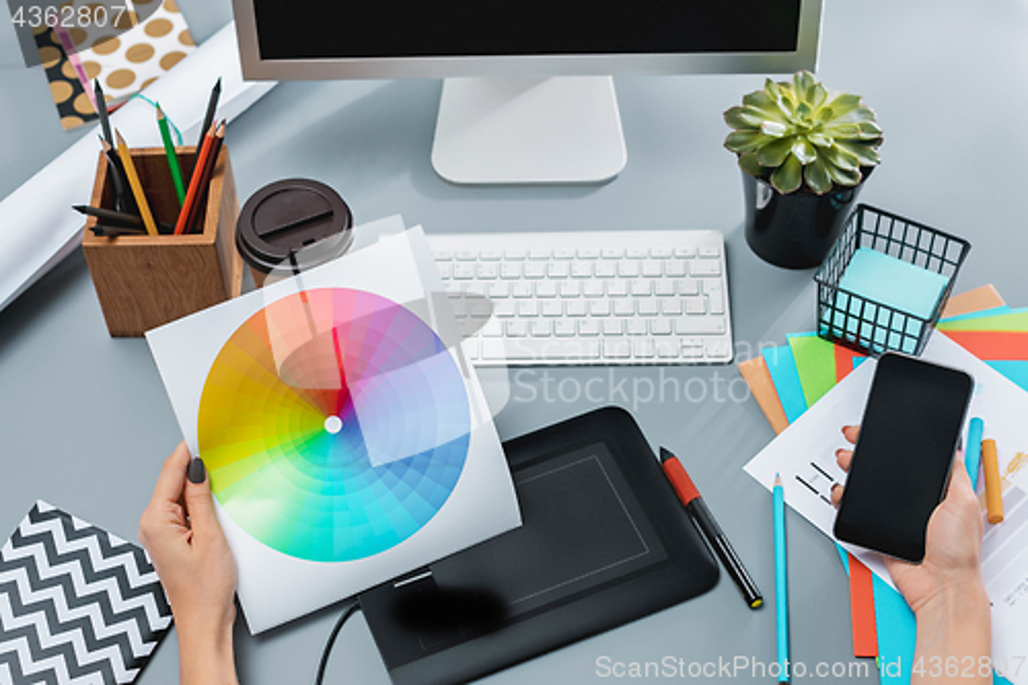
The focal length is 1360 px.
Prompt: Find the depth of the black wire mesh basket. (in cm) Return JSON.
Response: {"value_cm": 105.9}

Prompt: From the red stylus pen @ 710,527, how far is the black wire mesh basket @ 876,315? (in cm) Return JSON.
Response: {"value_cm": 21.3}

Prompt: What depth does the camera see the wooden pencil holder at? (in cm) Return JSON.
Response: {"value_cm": 104.7}

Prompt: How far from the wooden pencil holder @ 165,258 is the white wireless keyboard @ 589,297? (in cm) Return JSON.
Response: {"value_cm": 34.2}

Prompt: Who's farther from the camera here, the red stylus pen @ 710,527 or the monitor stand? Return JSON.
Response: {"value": "monitor stand"}

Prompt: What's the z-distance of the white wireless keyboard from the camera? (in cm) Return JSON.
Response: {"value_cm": 113.1}

